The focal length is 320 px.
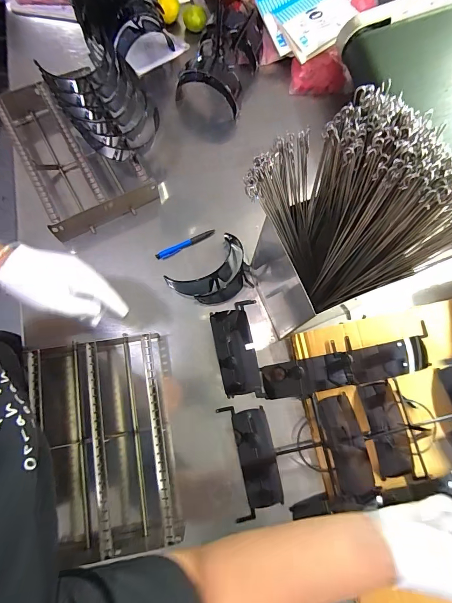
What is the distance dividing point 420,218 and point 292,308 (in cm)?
29.6

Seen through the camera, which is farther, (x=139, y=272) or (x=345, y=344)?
(x=139, y=272)

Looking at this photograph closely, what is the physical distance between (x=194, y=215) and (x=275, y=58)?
0.426 meters

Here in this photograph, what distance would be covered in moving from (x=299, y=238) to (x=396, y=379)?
30.7 cm

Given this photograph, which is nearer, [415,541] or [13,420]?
[13,420]

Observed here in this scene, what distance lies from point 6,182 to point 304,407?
1.720 metres

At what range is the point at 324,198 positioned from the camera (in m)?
0.425

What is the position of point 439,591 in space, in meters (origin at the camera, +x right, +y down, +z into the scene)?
(0.196, 0.265, 0.292)

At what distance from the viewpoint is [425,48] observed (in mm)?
636

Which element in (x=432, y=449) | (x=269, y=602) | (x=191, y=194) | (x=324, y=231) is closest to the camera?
(x=269, y=602)

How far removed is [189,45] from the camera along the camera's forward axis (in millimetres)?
759

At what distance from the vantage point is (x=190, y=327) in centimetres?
115.8

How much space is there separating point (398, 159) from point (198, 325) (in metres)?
0.900

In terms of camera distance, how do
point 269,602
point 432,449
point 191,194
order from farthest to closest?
point 191,194, point 432,449, point 269,602

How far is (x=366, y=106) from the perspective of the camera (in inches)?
13.62

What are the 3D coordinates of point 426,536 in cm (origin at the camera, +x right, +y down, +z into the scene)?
(19.9, 23.3, 31.6)

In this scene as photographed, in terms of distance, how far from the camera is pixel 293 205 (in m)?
0.441

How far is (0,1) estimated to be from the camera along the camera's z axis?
4.347ft

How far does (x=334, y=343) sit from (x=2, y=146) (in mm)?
1742

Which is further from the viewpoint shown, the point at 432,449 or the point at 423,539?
the point at 432,449

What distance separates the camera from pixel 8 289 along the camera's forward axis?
379 millimetres

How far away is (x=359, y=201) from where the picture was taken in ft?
1.280

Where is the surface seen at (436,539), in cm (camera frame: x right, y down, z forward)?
(20.7, 23.4, 31.4)
